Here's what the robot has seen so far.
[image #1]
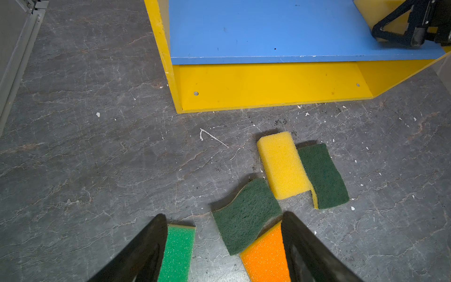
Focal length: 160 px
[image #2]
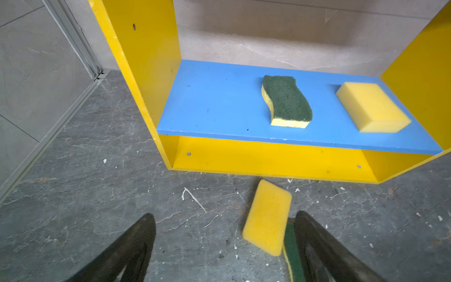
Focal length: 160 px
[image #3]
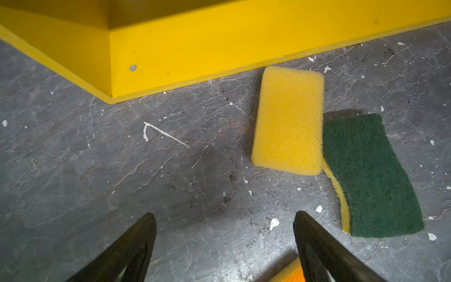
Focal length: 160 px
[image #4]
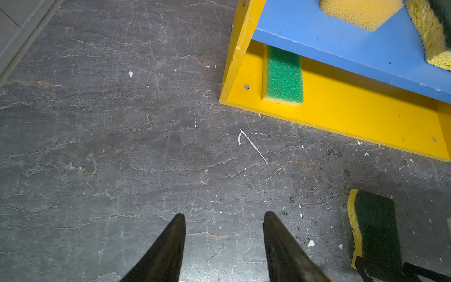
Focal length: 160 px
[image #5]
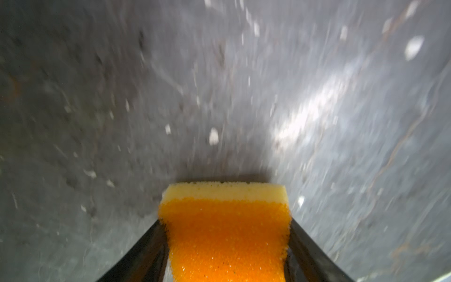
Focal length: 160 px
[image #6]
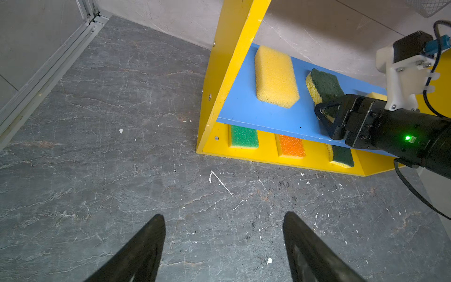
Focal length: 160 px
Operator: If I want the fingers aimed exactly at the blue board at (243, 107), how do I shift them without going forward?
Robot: Shift it 3.3cm to the right and 0.8cm up.
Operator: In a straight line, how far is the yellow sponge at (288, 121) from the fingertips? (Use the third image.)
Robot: 12.3cm.
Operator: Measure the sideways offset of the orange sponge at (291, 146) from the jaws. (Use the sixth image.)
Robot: 17.3cm to the right to line up with the orange sponge at (291, 146).
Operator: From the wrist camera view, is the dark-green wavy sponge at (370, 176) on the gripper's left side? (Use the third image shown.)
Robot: No.
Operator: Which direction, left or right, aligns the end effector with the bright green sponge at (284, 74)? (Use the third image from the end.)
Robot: That's right.
